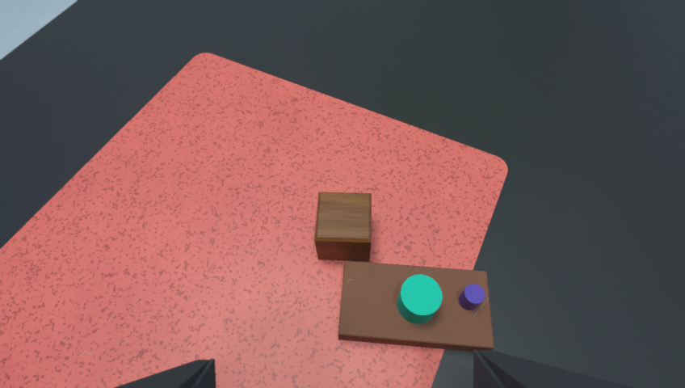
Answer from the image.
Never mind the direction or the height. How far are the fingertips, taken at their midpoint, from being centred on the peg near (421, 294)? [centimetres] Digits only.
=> 5.3
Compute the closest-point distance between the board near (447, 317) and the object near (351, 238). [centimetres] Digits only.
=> 0.4
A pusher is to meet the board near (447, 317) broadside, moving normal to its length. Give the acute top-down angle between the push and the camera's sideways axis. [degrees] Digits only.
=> 83
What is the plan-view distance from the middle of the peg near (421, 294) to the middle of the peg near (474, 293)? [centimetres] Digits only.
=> 2.6
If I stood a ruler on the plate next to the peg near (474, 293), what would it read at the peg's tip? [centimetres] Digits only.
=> 1.2
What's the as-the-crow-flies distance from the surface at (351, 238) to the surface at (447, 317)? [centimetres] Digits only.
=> 6.1
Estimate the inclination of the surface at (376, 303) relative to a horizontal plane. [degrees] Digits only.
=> 0
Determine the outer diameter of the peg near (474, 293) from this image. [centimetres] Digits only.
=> 1.0
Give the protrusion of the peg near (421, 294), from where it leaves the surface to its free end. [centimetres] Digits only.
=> 1.7
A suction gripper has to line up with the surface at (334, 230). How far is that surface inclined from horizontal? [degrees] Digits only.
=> 0
